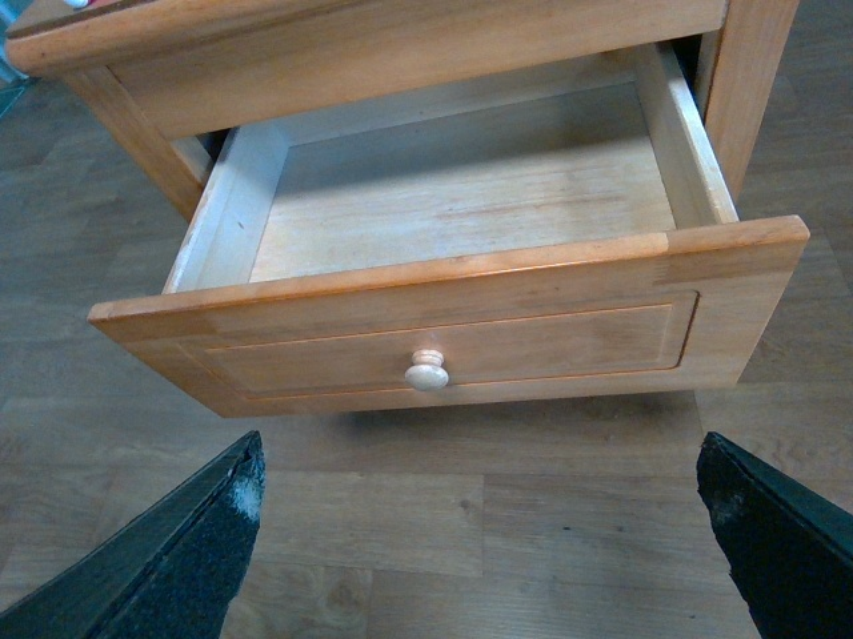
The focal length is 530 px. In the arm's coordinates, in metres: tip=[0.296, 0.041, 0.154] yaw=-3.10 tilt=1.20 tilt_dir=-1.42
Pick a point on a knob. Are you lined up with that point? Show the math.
Knob: pixel (428, 373)
Spot straight below the gripper: below the picture
Error right in the picture ~ -0.050 m
Error up in the picture ~ 0.118 m
Picture right, in the arm's axes = (cos(yaw), sin(yaw)) = (cos(-3.10), sin(-3.10)) = (-0.999, -0.042)
Picture up, in the arm's axes = (-sin(yaw), cos(yaw)) = (0.042, -0.999)
Move = error right * picture right + error up * picture up = -0.050 * (-0.999, -0.042) + 0.118 * (0.042, -0.999) = (0.055, -0.116) m
Target = tip + move = (0.296, 0.041) + (0.055, -0.116) = (0.351, -0.075) m
Length of the move = sqrt(0.055**2 + (-0.116)**2) = 0.128 m
Lined up (within 0.02 m)? 0.128 >= 0.02, so no
